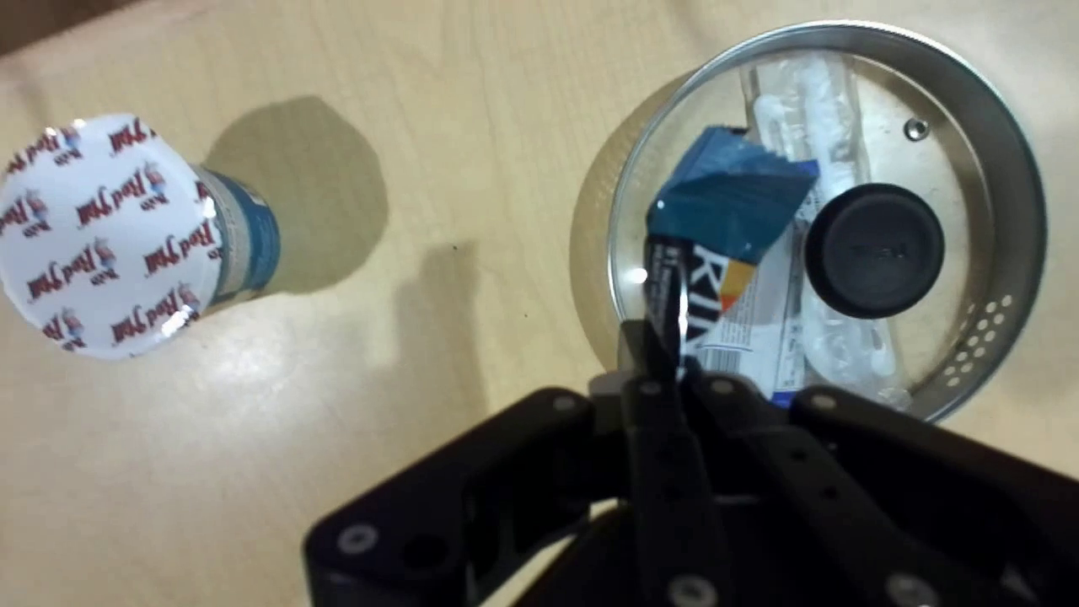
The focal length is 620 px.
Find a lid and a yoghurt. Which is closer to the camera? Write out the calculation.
Lid: pixel (1017, 244), depth ~ 30.6 cm
Yoghurt: pixel (110, 236), depth ~ 25.4 cm
Depths: 25.4 < 30.6
Answer: yoghurt
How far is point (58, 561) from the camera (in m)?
0.364
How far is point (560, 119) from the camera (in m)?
0.323
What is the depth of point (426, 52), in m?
0.321
